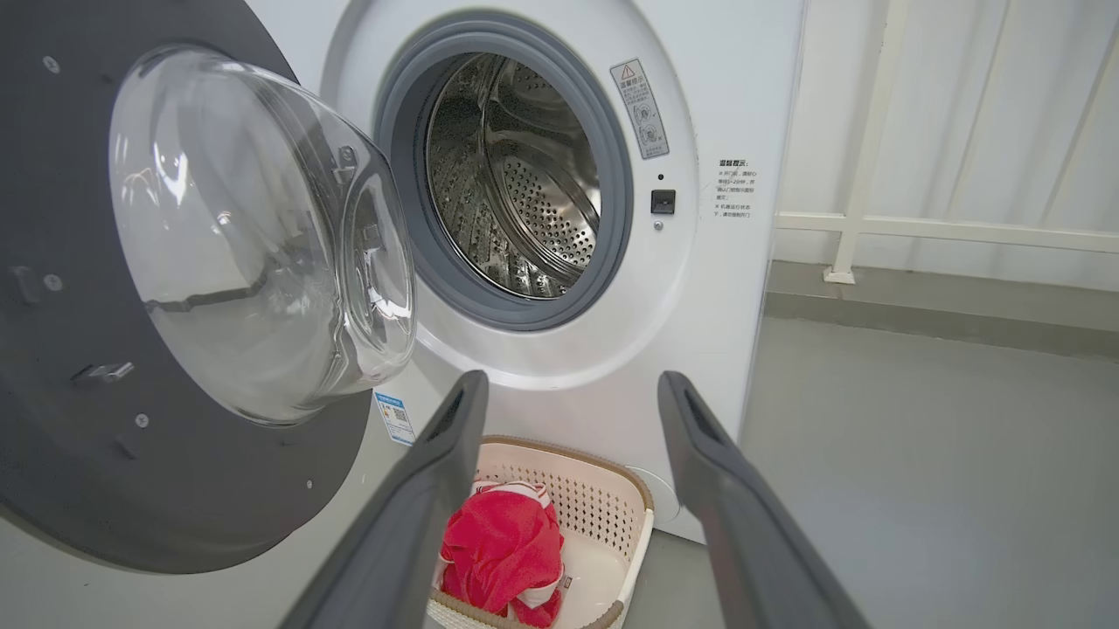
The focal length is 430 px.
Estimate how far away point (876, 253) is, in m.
1.240
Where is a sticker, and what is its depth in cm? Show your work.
Location: (627, 72)
Opposite edges: (624, 63), (658, 156)
Span in pixels = sqrt((658 - 624)^2 + (156 - 63)^2) = 99 px
Physical span: about 8.3 cm
Distance from the camera = focal length * physical span / span in pixels = 430 * 8.3 / 99 = 36.1 cm
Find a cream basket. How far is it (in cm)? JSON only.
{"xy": [600, 496], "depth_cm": 60.0}
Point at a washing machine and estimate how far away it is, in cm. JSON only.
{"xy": [483, 206], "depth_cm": 88.7}
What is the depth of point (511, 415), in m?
0.635
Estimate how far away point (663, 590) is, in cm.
56.7
